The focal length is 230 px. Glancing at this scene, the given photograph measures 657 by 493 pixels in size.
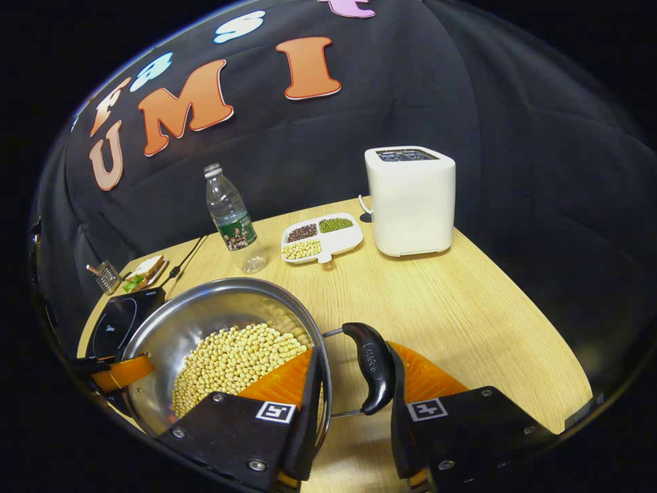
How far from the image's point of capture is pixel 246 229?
0.355m

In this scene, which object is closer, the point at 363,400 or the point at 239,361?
the point at 363,400

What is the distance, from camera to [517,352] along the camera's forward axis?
13.5cm

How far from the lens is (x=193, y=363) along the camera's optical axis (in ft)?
0.638

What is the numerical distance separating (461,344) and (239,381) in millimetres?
233

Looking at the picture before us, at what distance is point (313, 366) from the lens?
108mm

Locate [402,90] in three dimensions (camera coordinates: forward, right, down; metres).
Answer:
(0.465, 0.202, -0.534)

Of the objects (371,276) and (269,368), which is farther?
(371,276)

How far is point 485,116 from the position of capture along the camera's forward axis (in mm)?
430

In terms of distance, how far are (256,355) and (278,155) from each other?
58.3 centimetres

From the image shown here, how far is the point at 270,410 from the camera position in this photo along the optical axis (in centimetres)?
6.0

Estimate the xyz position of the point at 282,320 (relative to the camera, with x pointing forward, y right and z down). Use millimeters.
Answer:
(204, -47, 83)

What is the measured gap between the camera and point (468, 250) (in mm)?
300

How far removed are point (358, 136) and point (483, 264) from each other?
0.522 m

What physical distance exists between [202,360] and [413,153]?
465 mm

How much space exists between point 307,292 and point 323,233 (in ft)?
0.509

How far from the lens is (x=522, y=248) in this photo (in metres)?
0.485

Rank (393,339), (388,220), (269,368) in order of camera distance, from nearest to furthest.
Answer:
(269,368), (393,339), (388,220)

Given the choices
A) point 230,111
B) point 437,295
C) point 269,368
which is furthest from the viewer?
point 230,111

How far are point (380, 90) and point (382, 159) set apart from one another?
425 mm

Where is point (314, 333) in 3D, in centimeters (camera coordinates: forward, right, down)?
(14.5, -1.1, 6.9)

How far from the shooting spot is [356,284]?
304 mm
